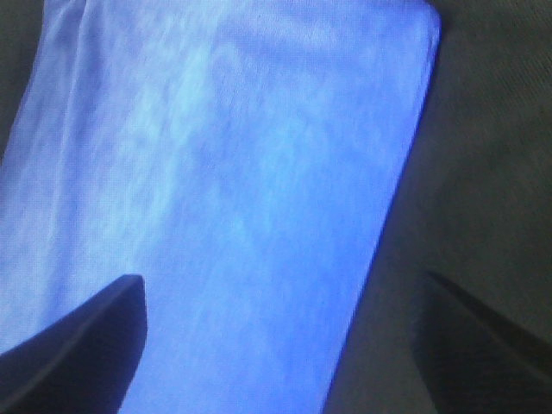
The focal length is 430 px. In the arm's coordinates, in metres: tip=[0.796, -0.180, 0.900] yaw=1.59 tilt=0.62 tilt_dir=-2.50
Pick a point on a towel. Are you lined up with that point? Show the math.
Towel: pixel (234, 191)
Where the gripper would land if lowered straight down: (368, 274)
Gap right in the picture ≈ -0.091 m
Gap up in the picture ≈ 0.055 m
Picture right, in the arm's axes = (cos(yaw), sin(yaw)) = (cos(1.59), sin(1.59)) = (-0.019, 1.000)
Picture up, in the arm's axes = (-sin(yaw), cos(yaw)) = (-1.000, -0.019)
Move = gap right × picture right + gap up × picture up = -0.091 × (-0.019, 1.000) + 0.055 × (-1.000, -0.019) = (-0.053, -0.092) m
Goal = tip + move = (0.796, -0.180) + (-0.053, -0.092) = (0.743, -0.272) m
Distance to move = √((-0.053)² + (-0.092)²) = 0.106 m
Lined up (within 0.02 m)? 0.106 ≥ 0.02, so no
